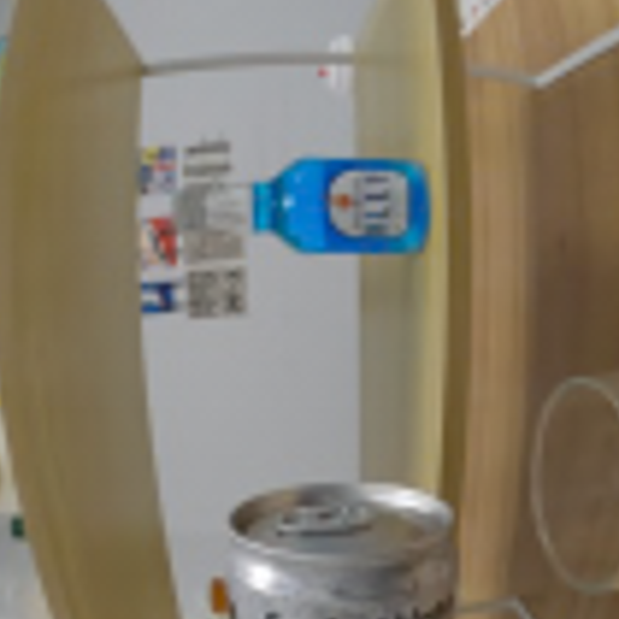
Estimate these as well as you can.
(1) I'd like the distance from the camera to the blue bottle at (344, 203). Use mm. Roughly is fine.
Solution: 189 millimetres.
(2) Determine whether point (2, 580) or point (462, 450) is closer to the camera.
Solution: Point (462, 450).
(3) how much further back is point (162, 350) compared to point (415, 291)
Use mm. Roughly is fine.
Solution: 1779 millimetres.
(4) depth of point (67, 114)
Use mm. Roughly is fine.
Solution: 222 millimetres.
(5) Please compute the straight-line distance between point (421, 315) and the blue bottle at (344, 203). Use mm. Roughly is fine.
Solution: 57 millimetres.
